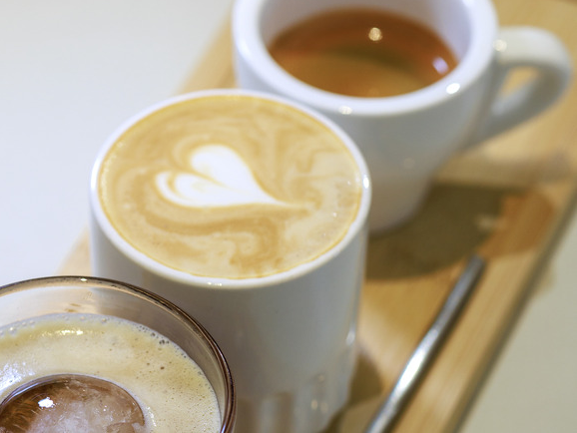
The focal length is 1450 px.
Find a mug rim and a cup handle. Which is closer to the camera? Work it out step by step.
Mug rim: at (220, 280), depth ≈ 36.2 cm
Cup handle: at (532, 90), depth ≈ 46.0 cm
Comparison: 36.2 < 46.0
Closer to the camera: mug rim
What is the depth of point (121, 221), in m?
0.38
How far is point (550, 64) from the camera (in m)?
0.45
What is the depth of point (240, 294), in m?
0.36
